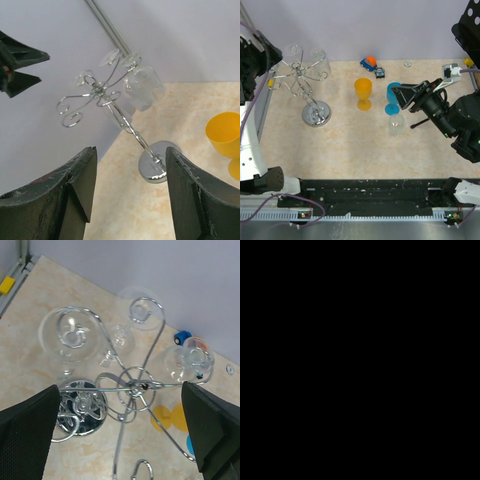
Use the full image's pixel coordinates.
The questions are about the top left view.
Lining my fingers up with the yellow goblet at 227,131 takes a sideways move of 21.1 cm right.
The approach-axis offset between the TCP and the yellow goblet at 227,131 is 22.3 cm.
